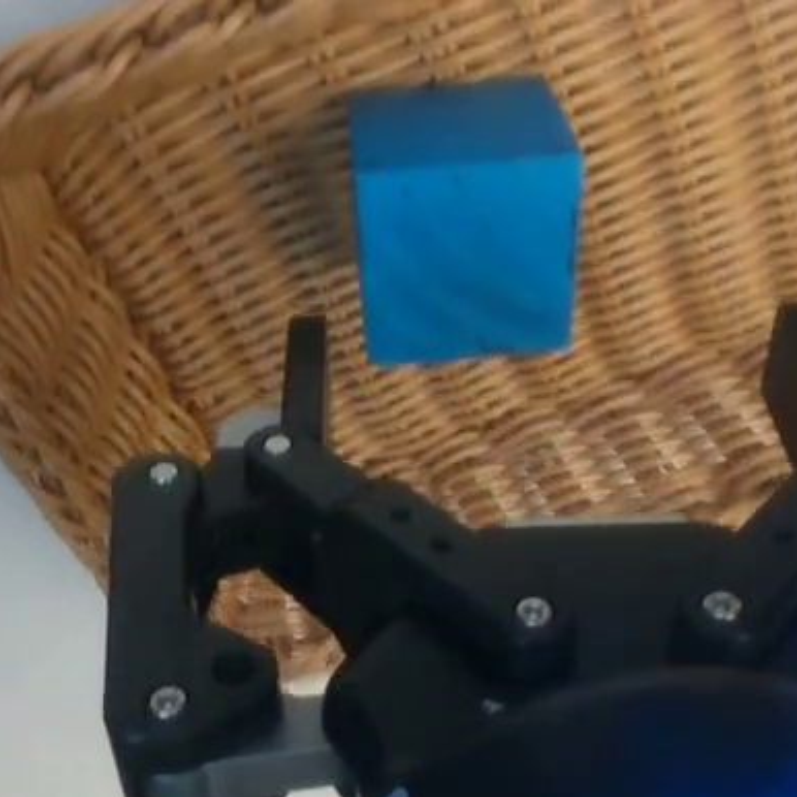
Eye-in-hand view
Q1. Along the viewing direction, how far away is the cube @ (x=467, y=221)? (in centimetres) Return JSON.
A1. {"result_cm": 27.8}

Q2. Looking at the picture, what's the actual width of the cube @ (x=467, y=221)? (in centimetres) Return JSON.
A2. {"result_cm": 5.0}

